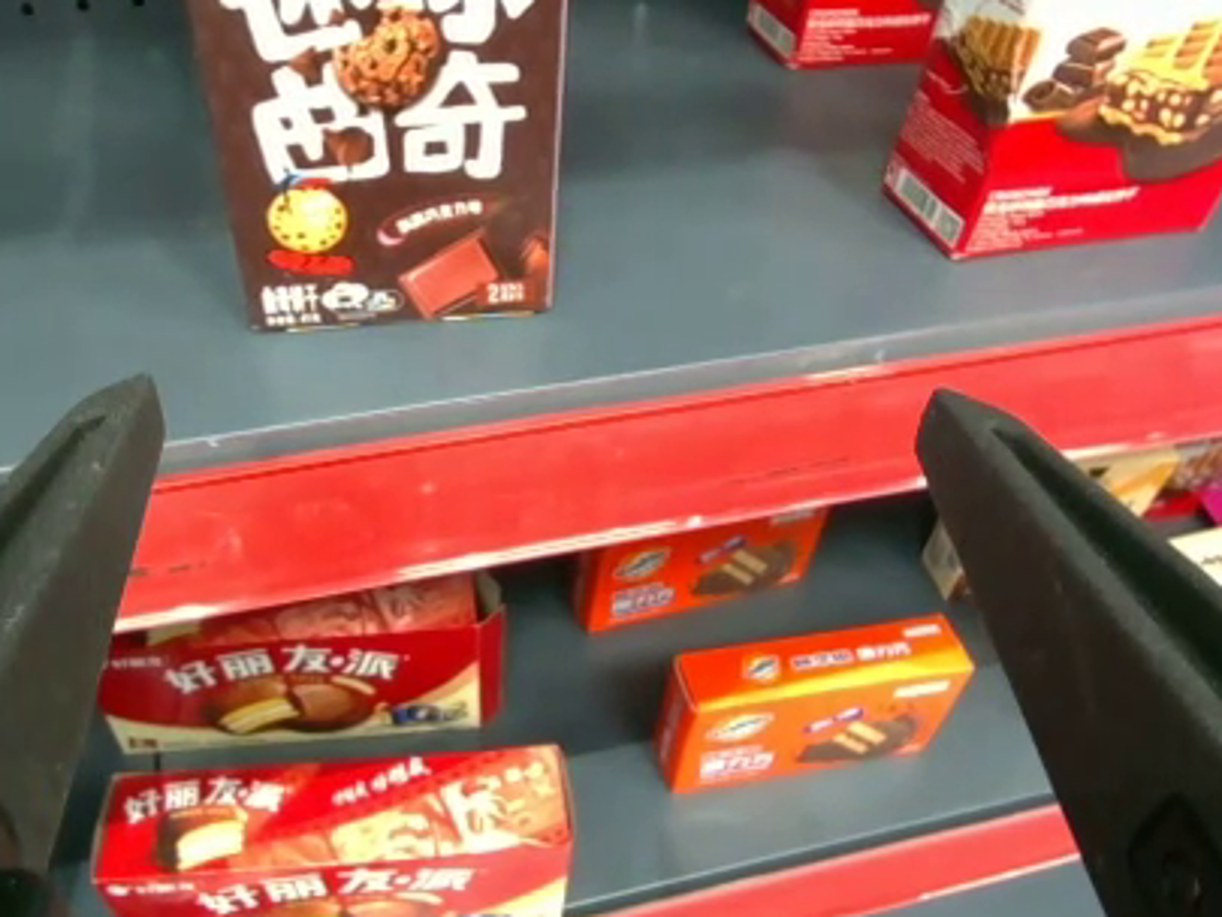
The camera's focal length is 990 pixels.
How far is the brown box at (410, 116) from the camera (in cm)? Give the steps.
Actual size ≈ 8.8 cm
Edge pixels: (212, 116), (559, 116)
Apparent size = 559 − 212 = 347 px
Depth = focal length × actual size ÷ apparent size = 990 × 8.8 ÷ 347 = 25.1 cm
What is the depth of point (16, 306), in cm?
30.6
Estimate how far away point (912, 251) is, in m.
0.322
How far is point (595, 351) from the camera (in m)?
0.286
